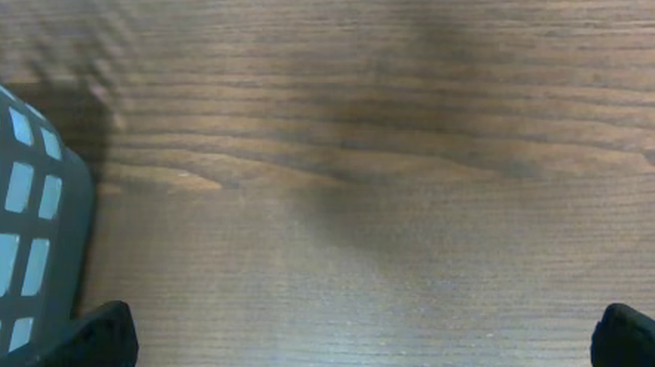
3D distance between the spot at (458, 284) and the spot at (563, 271)	56 mm
the spot at (458, 284) z distance from camera	255 mm
the spot at (430, 144) distance from the spot at (575, 74)	95 mm
the spot at (489, 51) z distance from camera	279 mm
distance from the spot at (618, 110) to the spot at (489, 51)	80 mm
